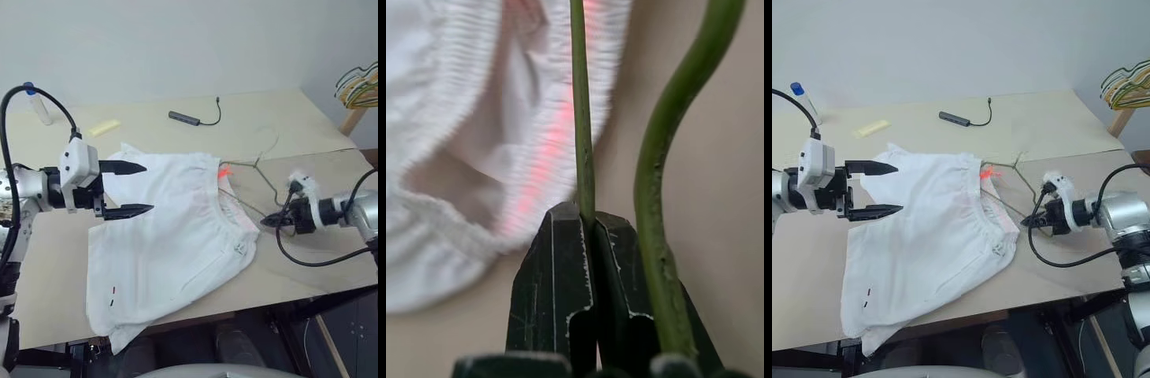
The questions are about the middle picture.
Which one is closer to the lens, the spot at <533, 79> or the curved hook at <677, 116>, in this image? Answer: The curved hook at <677, 116>
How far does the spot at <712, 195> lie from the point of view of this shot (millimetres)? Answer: 134 mm
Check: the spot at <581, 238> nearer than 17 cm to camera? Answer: Yes
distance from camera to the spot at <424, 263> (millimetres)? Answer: 152 mm
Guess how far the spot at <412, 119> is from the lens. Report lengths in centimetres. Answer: 15.7 cm
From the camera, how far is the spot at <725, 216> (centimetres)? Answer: 13.1 cm
